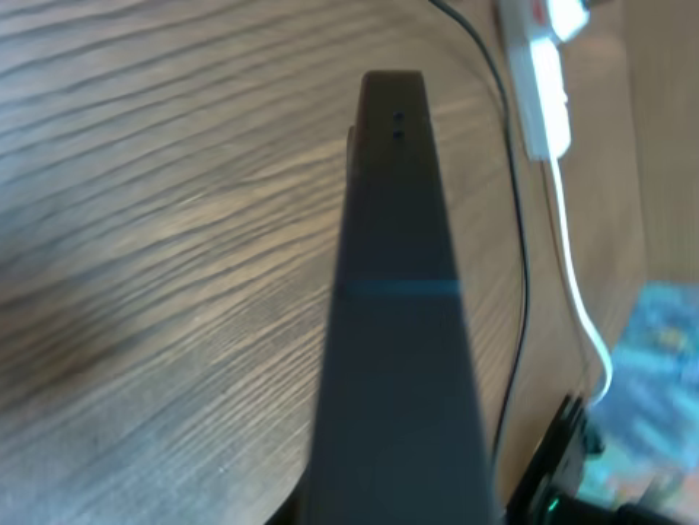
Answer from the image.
<question>What's the distance from my viewpoint to the point at [220, 245]?
[A] 0.222 m
[B] 0.873 m
[C] 1.731 m
[D] 0.440 m</question>
<answer>A</answer>
<question>The point at [618, 305] is it farther from camera than the point at [219, 178]?
[A] Yes
[B] No</question>
<answer>A</answer>
<question>Which sits closer to the camera, the point at [156, 216] or the point at [273, 231], in this frame?
[A] the point at [273, 231]
[B] the point at [156, 216]</question>
<answer>B</answer>
<question>Please report the distance between the lens and the point at [690, 111].
[A] 0.658 m
[B] 1.320 m</question>
<answer>A</answer>
<question>how far the point at [219, 178] from the point at [156, 216]
[A] 0.033 m
[B] 0.017 m</question>
<answer>A</answer>
<question>Not the pixel distance, the real one: how far is the point at [690, 111] from the point at [220, 245]?
[A] 0.749 m
[B] 1.050 m</question>
<answer>A</answer>
<question>Depth of the point at [312, 293] from the viewer?
[A] 0.260 m
[B] 0.417 m
[C] 0.670 m
[D] 0.162 m</question>
<answer>A</answer>
